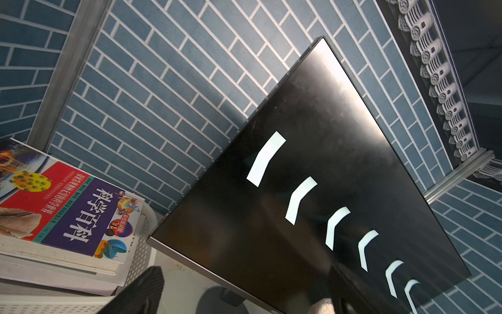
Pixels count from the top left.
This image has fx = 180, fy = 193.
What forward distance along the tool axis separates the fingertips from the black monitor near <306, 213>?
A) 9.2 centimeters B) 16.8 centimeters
B)
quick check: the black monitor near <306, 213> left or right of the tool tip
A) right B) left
A)
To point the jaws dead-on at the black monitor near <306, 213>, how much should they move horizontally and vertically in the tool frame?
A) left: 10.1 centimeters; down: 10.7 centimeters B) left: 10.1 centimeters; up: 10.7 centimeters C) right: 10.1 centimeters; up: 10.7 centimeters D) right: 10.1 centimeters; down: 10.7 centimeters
D)
